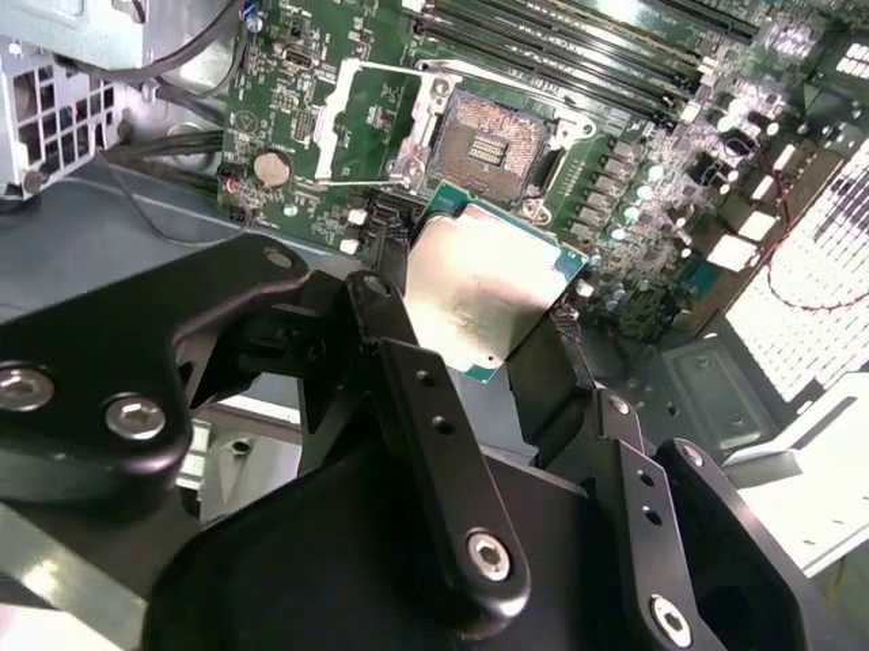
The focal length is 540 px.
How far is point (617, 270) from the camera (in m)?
0.344
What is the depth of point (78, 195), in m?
0.299
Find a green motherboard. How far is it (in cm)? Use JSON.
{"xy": [611, 122], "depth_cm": 29.1}
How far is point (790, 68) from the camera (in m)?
0.272
